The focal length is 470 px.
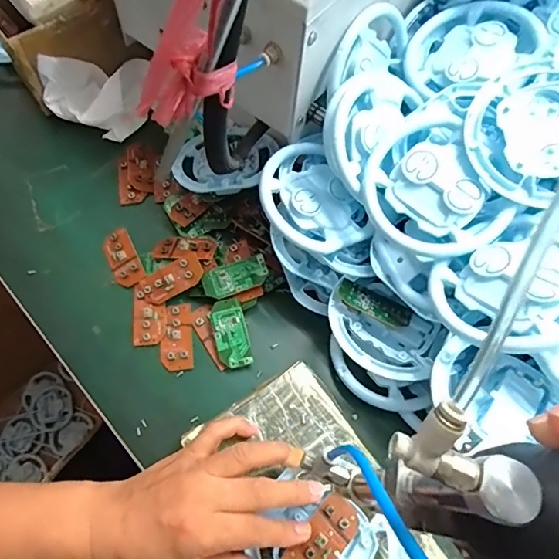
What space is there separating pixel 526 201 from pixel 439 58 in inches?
5.99

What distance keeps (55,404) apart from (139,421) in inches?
31.26

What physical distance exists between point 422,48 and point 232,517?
1.323 feet

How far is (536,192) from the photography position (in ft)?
1.103

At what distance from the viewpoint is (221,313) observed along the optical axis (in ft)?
1.360

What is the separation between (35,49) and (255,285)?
0.332m

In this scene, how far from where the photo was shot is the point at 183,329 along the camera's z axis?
1.368 ft

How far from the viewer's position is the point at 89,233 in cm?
45.5

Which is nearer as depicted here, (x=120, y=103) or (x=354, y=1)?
(x=354, y=1)

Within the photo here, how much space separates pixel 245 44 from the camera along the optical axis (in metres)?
0.349

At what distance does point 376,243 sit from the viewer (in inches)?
15.01

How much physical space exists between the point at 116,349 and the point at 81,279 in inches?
3.12

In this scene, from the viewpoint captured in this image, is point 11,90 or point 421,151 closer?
point 421,151

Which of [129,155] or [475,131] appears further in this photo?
[129,155]

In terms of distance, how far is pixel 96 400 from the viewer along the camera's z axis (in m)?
0.391

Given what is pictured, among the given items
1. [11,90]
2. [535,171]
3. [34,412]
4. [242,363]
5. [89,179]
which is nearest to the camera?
[535,171]

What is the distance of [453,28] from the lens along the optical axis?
0.414 meters

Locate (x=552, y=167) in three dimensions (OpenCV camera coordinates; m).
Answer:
(0.185, -0.076, 0.339)

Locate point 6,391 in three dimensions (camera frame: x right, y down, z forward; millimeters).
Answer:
(-641, 263, 1038)

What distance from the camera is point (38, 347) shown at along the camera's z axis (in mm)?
1042

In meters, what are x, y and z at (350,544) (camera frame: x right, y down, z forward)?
(0.049, 0.186, 0.333)

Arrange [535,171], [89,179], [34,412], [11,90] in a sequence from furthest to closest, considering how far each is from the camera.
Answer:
1. [34,412]
2. [11,90]
3. [89,179]
4. [535,171]

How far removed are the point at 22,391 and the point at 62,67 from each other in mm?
871
